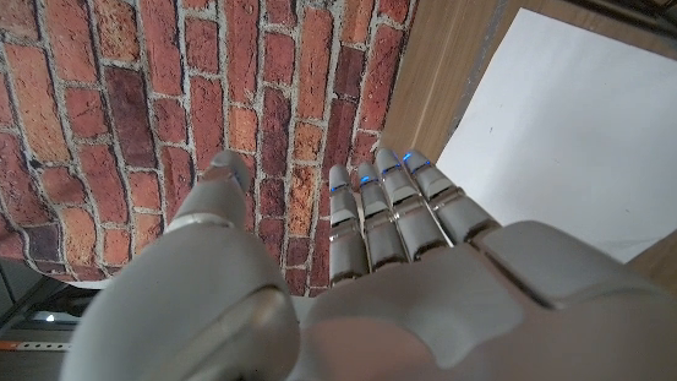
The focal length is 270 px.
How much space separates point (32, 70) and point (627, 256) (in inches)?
31.98

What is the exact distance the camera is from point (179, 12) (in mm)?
504

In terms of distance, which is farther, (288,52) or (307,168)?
(307,168)

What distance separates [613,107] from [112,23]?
689 millimetres

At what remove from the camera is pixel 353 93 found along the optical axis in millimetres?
598

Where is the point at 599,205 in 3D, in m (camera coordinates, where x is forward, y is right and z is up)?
(0.177, 0.177, -0.009)

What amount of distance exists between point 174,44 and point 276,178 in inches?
11.89

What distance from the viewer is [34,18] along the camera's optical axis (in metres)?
0.475

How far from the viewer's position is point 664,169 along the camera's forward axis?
0.147 metres

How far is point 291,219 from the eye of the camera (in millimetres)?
710

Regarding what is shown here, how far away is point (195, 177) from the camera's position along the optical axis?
2.102ft

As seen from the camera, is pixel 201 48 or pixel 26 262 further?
pixel 26 262

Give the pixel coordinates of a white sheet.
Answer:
(578, 116)

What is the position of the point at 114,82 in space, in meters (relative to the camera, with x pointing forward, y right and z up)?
(0.526, -0.411, 0.182)

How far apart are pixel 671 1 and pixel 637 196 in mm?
105

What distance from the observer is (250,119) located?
0.600 metres

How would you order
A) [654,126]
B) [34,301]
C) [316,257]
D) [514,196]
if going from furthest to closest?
[34,301], [316,257], [514,196], [654,126]

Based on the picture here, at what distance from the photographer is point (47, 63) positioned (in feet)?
1.635
